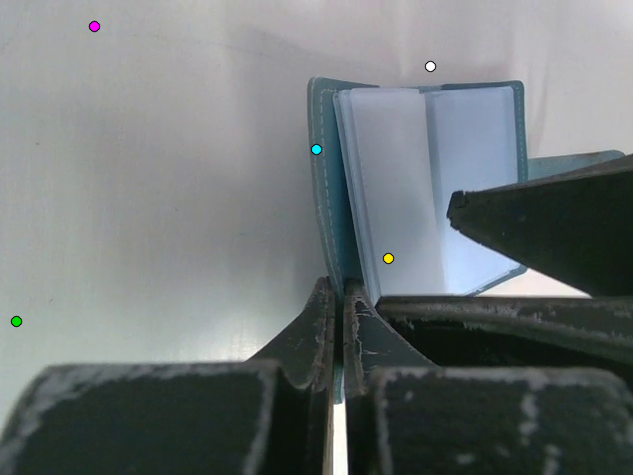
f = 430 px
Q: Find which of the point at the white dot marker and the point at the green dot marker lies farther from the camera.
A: the point at the white dot marker
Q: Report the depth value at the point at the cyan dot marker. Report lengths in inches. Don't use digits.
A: five inches
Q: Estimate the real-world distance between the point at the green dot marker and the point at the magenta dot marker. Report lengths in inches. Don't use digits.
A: three inches
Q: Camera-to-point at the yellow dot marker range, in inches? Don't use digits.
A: six inches
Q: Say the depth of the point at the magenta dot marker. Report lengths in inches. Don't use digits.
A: five inches
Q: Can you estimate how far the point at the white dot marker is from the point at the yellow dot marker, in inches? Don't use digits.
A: four inches
